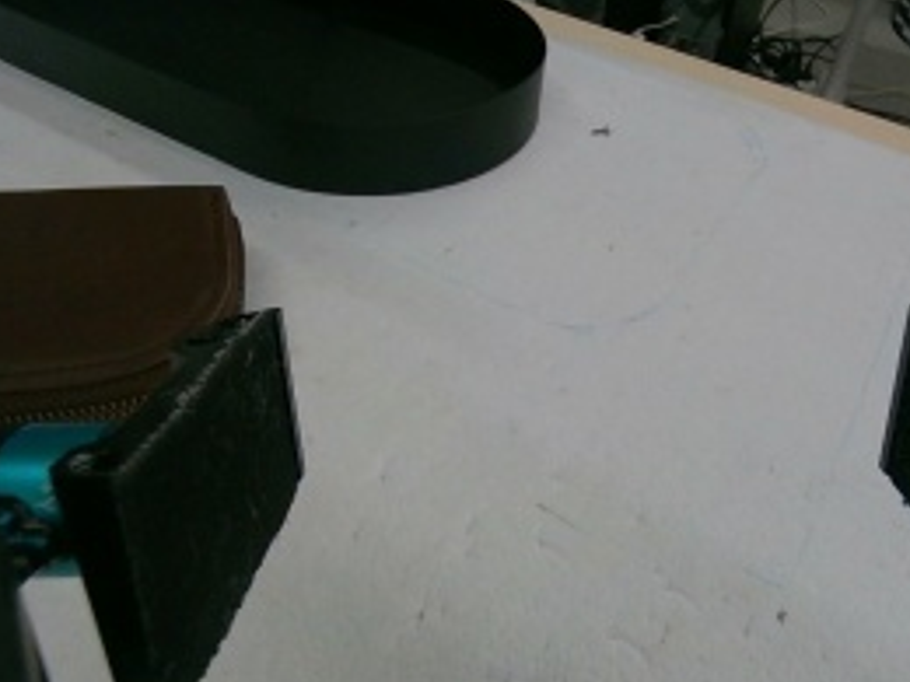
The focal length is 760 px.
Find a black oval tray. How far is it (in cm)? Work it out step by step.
Location: (348, 82)
Edge pixels: (54, 82), (540, 82)
Size in pixels = 540 - 54 = 486 px
Real size: about 20.8 cm
Depth = focal length * real size / size in pixels = 760 * 20.8 / 486 = 32.5 cm
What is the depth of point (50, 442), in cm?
8.0
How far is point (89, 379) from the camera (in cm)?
18.3
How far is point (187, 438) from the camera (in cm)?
7.7
